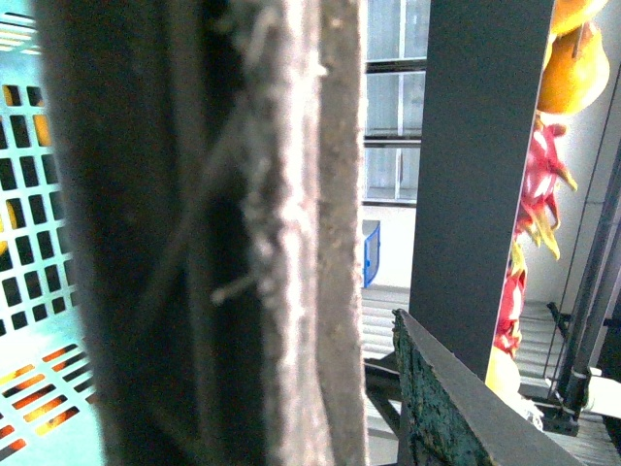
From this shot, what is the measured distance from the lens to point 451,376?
76mm

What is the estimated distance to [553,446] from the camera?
0.062 metres

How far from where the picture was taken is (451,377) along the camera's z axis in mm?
76

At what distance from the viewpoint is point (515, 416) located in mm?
67

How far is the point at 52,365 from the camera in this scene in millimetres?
288

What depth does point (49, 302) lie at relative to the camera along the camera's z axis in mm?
308
